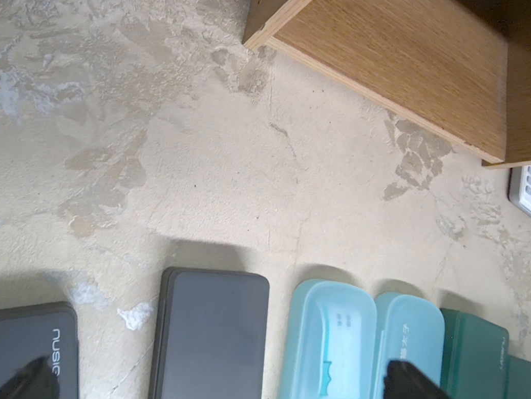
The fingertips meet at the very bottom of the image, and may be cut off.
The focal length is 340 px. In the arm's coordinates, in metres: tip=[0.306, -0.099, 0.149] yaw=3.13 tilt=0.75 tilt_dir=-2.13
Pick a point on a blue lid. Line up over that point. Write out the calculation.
Blue lid: at (326, 380)
Spot straight below the gripper: (129, 300)
Gap right in the picture: about 0.138 m
Gap up in the picture: about -0.059 m
Picture right, in the arm's axes = (cos(yaw), sin(yaw)) = (cos(3.13), sin(3.13)) = (-1.000, 0.012)
Picture up, in the arm's axes = (-sin(yaw), cos(yaw)) = (-0.012, -1.000)
Move = gap right * picture right + gap up * picture up = 0.138 * (-1.000, 0.012) + (-0.059) * (-0.012, -1.000) = (-0.137, 0.061) m
Goal = tip + move = (0.306, -0.099) + (-0.137, 0.061) = (0.169, -0.038) m
Distance to move = sqrt((-0.137)^2 + 0.061^2) = 0.150 m
Lined up before moving (within 0.02 m)? 0.150 >= 0.02, so no
